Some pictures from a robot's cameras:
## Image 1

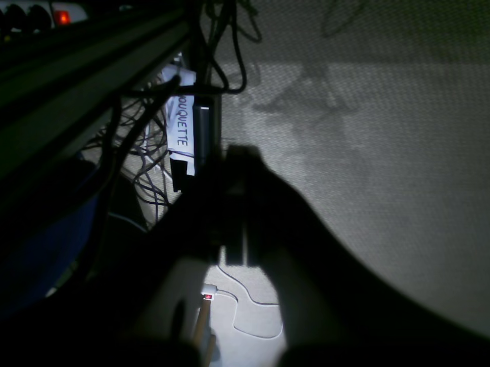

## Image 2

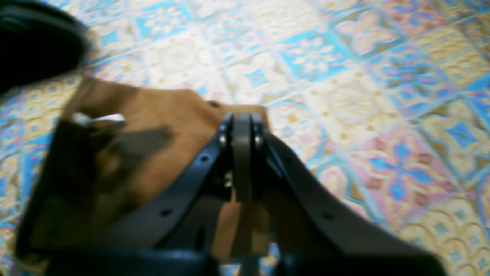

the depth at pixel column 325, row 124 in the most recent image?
That's 26.0 cm.
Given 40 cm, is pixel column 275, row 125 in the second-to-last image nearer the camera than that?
No.
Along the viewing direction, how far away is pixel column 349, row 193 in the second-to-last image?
69.1 cm.
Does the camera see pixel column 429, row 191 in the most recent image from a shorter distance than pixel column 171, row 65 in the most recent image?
Yes.
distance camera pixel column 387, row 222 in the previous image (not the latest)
It's about 73.2 cm away.
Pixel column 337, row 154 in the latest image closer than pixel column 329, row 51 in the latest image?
Yes.
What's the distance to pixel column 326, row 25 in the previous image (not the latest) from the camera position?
About 50.5 cm.
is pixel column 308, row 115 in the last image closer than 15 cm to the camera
No.
